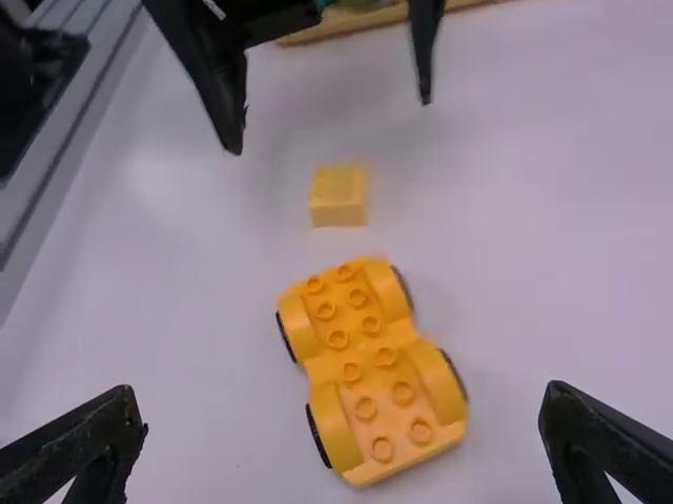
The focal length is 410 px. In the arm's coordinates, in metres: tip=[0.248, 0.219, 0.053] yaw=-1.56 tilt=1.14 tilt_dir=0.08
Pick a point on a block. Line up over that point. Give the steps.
Block: at (340, 188)
Where the gripper would land: (370, 473)
Gap right in the picture ≈ -0.009 m
Gap up in the picture ≈ 0.155 m
Picture right, in the arm's axes = (cos(yaw), sin(yaw)) = (cos(-1.56), sin(-1.56)) = (0.011, -1.000)
Picture up, in the arm's axes = (-sin(yaw), cos(yaw)) = (1.000, 0.011)
Move = gap right * picture right + gap up * picture up = -0.009 * (0.011, -1.000) + 0.155 * (1.000, 0.011) = (0.155, 0.011) m
New position = tip + move = (0.248, 0.219) + (0.155, 0.011) = (0.403, 0.230) m
Length of the move = sqrt(0.155^2 + 0.011^2) = 0.155 m
Lined up before the move (within 0.02 m)? 0.155 >= 0.02, so no
